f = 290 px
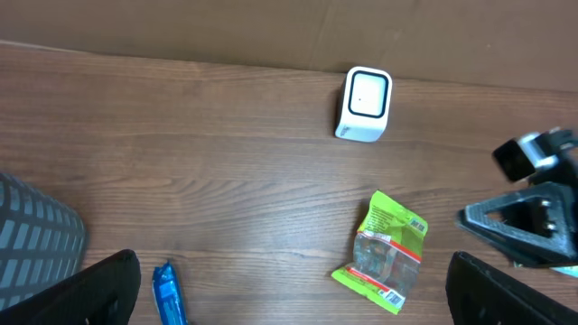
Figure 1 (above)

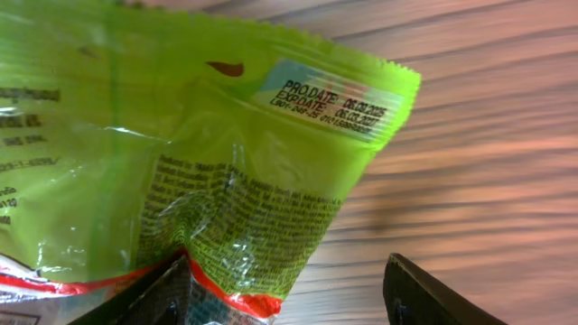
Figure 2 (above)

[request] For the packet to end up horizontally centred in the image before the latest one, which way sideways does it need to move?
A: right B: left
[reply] B
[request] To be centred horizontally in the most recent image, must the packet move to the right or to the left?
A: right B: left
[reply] A
